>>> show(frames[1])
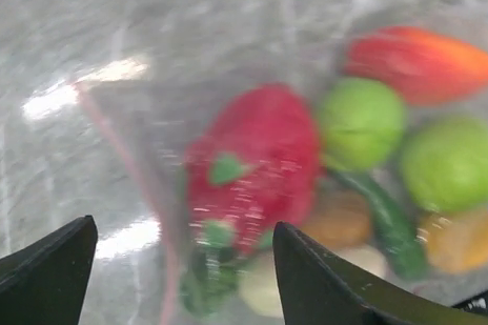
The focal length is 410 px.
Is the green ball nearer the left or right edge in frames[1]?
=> Right.
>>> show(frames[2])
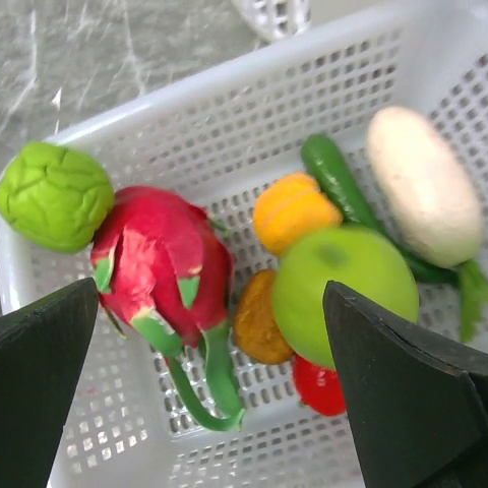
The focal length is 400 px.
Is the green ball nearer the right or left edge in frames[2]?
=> Left.
